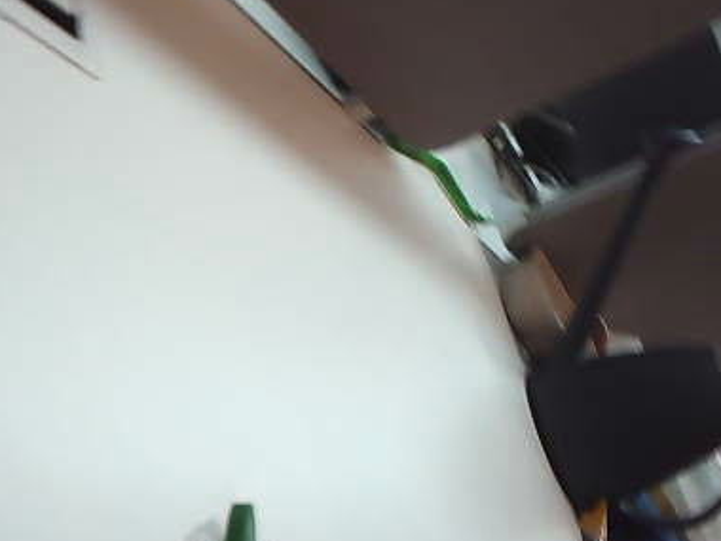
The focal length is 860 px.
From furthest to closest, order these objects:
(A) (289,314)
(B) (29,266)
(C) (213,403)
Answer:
(A) (289,314) > (C) (213,403) > (B) (29,266)

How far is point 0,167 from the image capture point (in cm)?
29.3

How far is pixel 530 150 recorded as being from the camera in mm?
1348

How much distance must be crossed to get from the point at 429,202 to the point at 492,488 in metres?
0.29

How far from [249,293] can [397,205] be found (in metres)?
0.31

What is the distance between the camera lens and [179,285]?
0.37m

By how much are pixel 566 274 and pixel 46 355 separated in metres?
0.81

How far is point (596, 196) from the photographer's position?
901 millimetres

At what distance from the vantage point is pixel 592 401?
84.4cm

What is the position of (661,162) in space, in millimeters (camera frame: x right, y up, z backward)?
(282, 102, -825)

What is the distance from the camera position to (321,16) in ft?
1.88

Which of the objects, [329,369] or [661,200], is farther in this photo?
[661,200]

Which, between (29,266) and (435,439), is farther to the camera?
(435,439)

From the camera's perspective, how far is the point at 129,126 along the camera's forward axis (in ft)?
1.25

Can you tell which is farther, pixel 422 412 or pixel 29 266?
pixel 422 412

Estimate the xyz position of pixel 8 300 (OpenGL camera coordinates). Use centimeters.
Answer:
(-11.4, -1.0, -27.3)

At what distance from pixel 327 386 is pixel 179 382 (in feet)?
0.44

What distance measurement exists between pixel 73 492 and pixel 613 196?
736mm

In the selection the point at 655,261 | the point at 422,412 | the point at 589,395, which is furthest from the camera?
the point at 655,261

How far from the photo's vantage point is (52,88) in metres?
0.34

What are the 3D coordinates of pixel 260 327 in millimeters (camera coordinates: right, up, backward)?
(-49, -28, -419)

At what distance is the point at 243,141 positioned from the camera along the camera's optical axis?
48.8 centimetres

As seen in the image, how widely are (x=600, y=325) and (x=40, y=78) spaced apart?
2.684 feet
